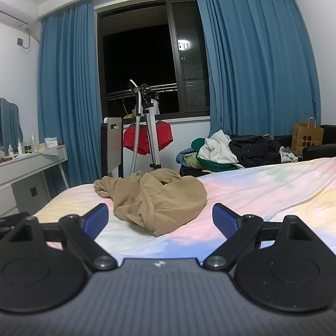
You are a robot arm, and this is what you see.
Which object lies further away from the lens, the paper bag located at (306, 137) or the spot at pixel (64, 176)?
The spot at pixel (64, 176)

Estimate depth: the spot at pixel (58, 141). Measure in metres.
1.79 metres

depth of the spot at pixel (27, 104)
Measure in metres.
1.54 metres

